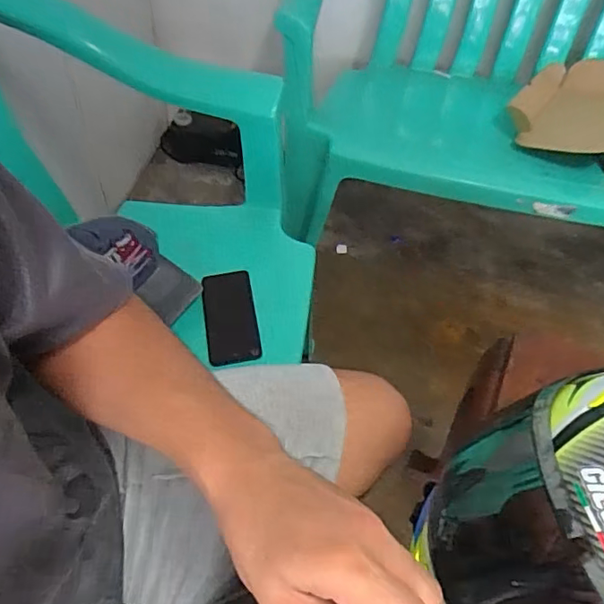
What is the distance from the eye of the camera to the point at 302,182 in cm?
112.4

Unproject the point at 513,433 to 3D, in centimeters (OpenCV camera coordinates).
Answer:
(18.4, 11.4, 45.7)

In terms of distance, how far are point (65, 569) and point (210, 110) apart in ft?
2.131

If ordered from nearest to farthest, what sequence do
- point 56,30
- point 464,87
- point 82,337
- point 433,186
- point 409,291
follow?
point 82,337
point 56,30
point 433,186
point 464,87
point 409,291

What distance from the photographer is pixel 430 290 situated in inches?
54.98

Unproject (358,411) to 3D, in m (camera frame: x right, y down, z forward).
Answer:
(0.065, 0.127, 0.611)

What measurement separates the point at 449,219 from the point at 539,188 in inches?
17.78

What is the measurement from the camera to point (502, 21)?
150.8cm

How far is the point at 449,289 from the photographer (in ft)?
4.606

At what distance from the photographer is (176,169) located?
4.991 feet

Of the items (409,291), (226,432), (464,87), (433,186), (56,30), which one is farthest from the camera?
(409,291)

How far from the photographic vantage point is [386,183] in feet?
3.410

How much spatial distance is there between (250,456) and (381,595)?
10.3 centimetres

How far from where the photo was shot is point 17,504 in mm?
282

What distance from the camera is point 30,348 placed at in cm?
35.2

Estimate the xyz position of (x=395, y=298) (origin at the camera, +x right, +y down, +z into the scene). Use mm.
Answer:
(243, -8, 1368)

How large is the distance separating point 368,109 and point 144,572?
3.775 ft

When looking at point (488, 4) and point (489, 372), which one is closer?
point (489, 372)

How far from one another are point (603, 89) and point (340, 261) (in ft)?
2.348

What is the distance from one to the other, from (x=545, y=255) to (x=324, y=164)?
2.548ft

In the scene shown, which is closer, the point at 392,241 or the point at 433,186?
the point at 433,186

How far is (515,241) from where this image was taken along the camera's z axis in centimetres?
148.1

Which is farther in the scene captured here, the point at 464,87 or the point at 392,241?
the point at 392,241
